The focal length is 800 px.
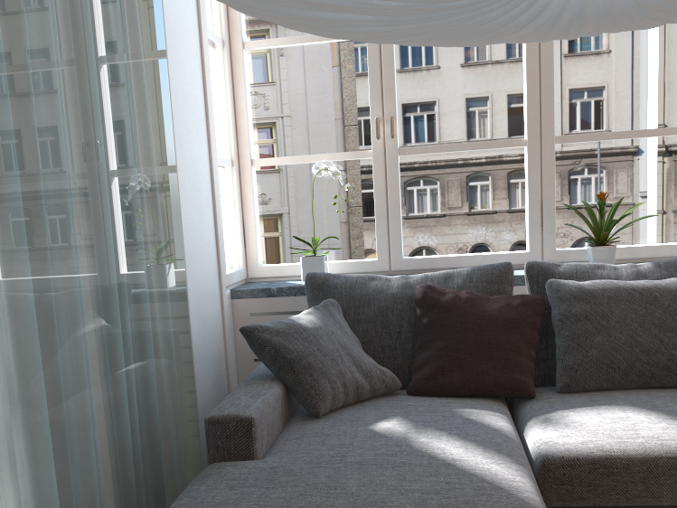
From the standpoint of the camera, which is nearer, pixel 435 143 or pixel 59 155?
pixel 59 155

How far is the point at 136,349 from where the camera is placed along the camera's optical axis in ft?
7.78

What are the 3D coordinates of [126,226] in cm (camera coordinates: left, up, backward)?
(63, 8, -236)

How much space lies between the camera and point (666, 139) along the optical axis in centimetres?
5069

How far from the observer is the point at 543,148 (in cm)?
367

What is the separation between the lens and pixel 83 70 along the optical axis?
215 cm

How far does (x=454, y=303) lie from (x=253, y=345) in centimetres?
78

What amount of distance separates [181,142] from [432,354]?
120 cm

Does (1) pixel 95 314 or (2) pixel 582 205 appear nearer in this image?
(1) pixel 95 314

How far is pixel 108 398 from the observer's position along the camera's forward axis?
213 centimetres

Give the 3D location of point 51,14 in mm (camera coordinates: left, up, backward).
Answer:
(698, 576, -1981)

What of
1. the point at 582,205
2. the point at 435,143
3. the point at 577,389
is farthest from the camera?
the point at 435,143

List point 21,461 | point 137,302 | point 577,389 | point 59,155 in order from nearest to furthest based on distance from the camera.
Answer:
point 21,461, point 59,155, point 137,302, point 577,389

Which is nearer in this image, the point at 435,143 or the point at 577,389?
the point at 577,389

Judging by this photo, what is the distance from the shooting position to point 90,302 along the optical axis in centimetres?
207

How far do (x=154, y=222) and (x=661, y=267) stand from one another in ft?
6.20

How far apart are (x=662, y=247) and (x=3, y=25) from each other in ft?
9.52

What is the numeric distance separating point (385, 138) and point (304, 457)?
6.21ft

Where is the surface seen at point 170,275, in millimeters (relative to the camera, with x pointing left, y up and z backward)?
(578, -73, -2734)

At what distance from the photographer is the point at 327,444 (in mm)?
2352

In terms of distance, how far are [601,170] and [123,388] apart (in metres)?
55.7

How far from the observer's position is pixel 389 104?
12.2 feet

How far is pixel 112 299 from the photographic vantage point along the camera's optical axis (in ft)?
7.27
